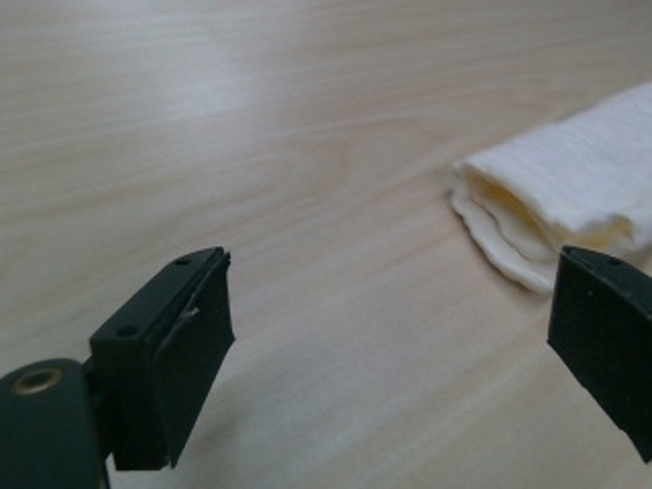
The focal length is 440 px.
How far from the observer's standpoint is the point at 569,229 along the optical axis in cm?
16.8

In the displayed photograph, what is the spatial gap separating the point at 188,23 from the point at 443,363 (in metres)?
0.22

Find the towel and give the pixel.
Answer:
(608,184)

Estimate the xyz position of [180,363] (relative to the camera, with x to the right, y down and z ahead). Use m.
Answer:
(-0.024, 0.020, 0.074)

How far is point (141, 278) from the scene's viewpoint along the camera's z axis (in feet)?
0.49

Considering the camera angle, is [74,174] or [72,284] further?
[74,174]

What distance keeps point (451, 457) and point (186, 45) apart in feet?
0.73

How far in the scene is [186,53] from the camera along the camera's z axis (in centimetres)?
22.7

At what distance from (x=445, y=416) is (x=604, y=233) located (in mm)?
104

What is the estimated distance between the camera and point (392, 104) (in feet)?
0.76

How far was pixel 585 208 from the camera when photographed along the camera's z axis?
17.6cm

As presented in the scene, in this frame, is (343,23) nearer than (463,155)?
No

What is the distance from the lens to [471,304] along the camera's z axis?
0.16 meters

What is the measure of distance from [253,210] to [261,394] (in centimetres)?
7.1

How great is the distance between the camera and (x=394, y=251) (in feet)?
0.57

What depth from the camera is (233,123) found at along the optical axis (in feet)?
0.66

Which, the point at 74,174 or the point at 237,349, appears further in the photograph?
the point at 74,174

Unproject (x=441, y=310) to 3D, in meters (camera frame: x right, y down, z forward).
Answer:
(0.042, 0.024, 0.160)
